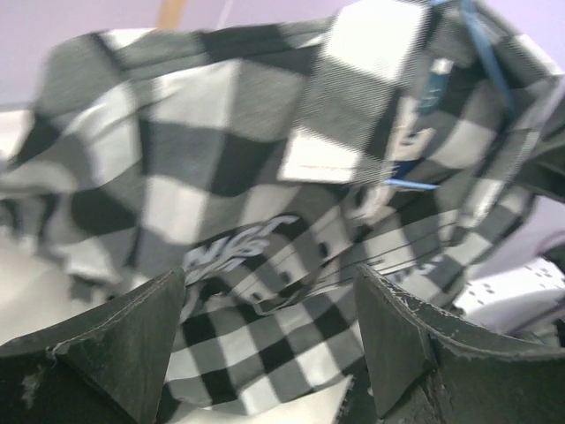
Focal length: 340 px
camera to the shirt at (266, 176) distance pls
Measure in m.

I'd estimate 0.215 metres.

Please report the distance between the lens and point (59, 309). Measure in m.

Roughly 0.400 metres from the viewpoint.

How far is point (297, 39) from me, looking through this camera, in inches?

It's roughly 7.1 inches from the lens.

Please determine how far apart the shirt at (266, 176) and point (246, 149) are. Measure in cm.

I'd say 2.4 centimetres.

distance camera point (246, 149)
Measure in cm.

Its depth is about 19.8 centimetres.

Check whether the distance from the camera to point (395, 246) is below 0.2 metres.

no

